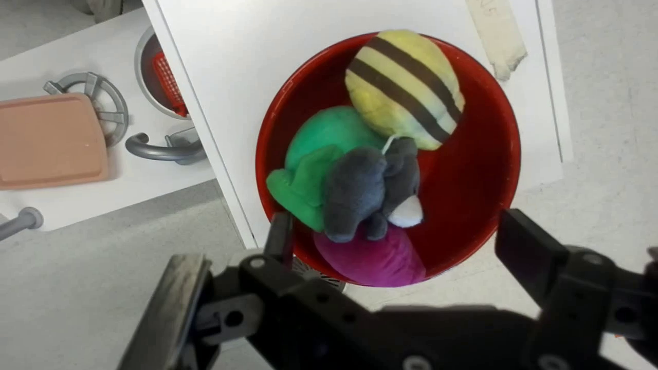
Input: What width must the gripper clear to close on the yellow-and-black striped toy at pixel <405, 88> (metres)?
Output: 0.049 m
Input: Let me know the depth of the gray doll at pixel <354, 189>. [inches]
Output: 7.5 in
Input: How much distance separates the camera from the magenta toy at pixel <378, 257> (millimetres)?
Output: 217 mm
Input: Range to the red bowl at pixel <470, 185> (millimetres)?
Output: 254 mm
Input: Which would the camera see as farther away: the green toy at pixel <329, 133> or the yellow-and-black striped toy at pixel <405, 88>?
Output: the green toy
